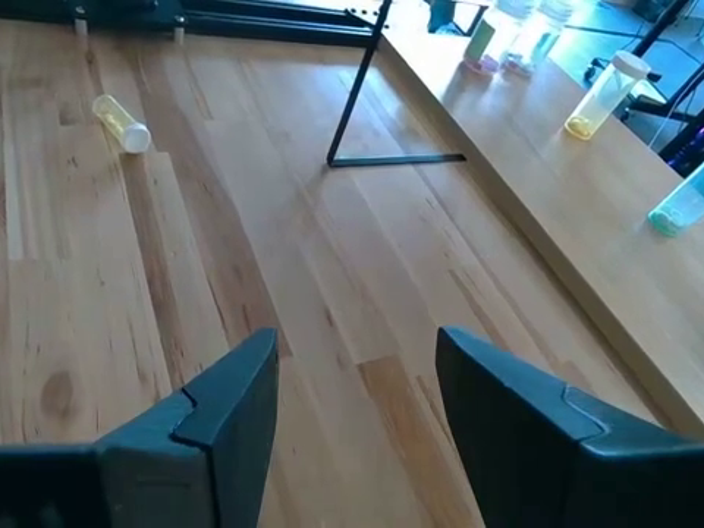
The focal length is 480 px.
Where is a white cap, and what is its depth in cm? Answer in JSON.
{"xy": [628, 63], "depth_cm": 34.1}
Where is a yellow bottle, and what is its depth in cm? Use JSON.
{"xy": [132, 134], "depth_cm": 42.5}
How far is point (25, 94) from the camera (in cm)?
44.5
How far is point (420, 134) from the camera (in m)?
0.605
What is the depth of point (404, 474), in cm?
32.0
